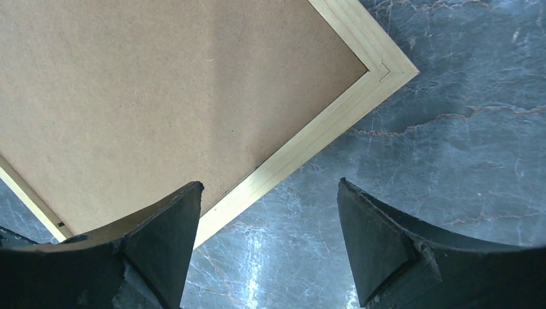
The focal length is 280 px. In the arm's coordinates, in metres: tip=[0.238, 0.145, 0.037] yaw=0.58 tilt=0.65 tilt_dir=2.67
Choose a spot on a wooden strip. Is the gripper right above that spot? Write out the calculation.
Wooden strip: at (16, 183)
Going straight down, the gripper lands at: (283, 170)
Error right in the image ~ -0.279 m
Error up in the image ~ -0.052 m
Image right, in the arm's axes = (cos(yaw), sin(yaw)) = (cos(0.58), sin(0.58)) = (0.836, 0.548)
Image up, in the arm's axes = (-sin(yaw), cos(yaw)) = (-0.548, 0.836)
Move = error right * image right + error up * image up = -0.279 * (0.836, 0.548) + (-0.052) * (-0.548, 0.836) = (-0.205, -0.196) m
Goal = tip + move = (0.238, 0.145) + (-0.205, -0.196) = (0.033, -0.051) m
Distance to move = sqrt((-0.205)**2 + (-0.196)**2) = 0.284 m
Lined up (within 0.02 m)? 0.284 >= 0.02, so no
